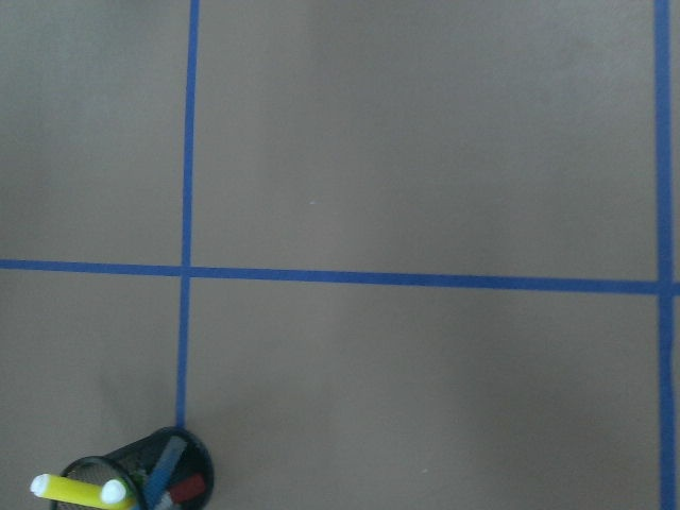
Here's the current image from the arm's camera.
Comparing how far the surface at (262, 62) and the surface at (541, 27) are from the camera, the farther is the surface at (262, 62).
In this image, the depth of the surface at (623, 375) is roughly 35 centimeters.
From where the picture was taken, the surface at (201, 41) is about 47 centimeters away.
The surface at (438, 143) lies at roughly 40 centimeters from the camera.
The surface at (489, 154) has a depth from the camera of 39 centimeters.
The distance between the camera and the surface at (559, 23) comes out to 38 centimeters.
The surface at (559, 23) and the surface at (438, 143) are 13 centimeters apart.
